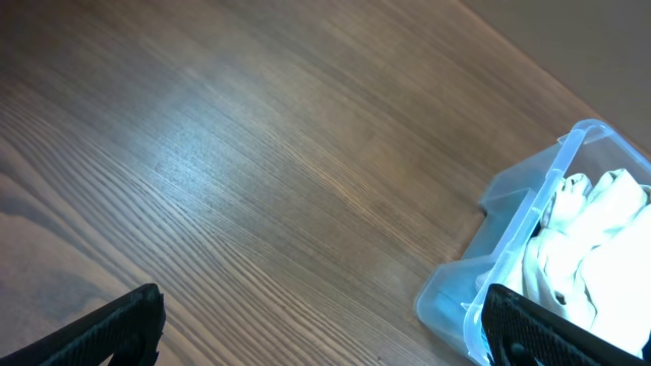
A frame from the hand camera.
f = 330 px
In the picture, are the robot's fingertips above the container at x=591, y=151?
no
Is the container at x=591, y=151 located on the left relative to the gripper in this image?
no
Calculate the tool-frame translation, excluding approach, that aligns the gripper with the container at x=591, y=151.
right by 28.7 centimetres and down by 5.2 centimetres
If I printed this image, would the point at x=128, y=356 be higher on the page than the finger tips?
no
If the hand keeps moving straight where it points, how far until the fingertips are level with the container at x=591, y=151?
26.3 centimetres
